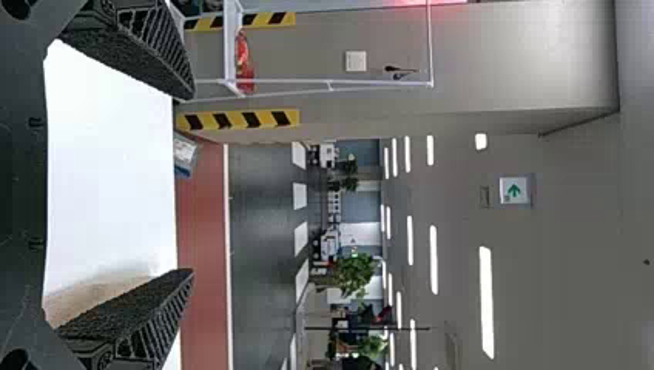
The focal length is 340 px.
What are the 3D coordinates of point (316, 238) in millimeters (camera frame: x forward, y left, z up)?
(9464, 287, -1546)

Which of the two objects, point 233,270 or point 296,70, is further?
point 233,270

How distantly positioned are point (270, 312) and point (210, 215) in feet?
7.706

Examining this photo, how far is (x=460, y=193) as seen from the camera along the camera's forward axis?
4768 millimetres

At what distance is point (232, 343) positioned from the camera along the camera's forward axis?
3.073 m

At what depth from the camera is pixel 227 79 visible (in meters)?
1.731

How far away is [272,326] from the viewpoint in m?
4.602

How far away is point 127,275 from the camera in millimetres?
427

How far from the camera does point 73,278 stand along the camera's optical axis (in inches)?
13.51

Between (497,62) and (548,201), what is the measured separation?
134.9 cm

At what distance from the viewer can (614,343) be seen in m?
2.041

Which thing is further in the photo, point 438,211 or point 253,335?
point 438,211

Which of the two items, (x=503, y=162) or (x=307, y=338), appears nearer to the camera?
(x=503, y=162)

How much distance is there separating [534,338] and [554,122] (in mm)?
1914

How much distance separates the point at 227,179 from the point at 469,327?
12.255 ft

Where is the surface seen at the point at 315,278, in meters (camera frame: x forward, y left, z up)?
(8.451, 0.296, -2.398)

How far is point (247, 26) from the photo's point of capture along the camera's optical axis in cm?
210.4

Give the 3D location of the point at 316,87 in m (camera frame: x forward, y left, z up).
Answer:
(2.040, 0.062, 0.589)

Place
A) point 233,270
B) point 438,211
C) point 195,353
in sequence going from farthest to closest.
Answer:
1. point 438,211
2. point 233,270
3. point 195,353

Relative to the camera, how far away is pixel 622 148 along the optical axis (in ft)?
6.329

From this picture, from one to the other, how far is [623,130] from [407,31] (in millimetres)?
1378

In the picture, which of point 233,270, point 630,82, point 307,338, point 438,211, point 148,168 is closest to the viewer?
point 148,168

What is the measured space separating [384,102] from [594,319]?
201.2 cm
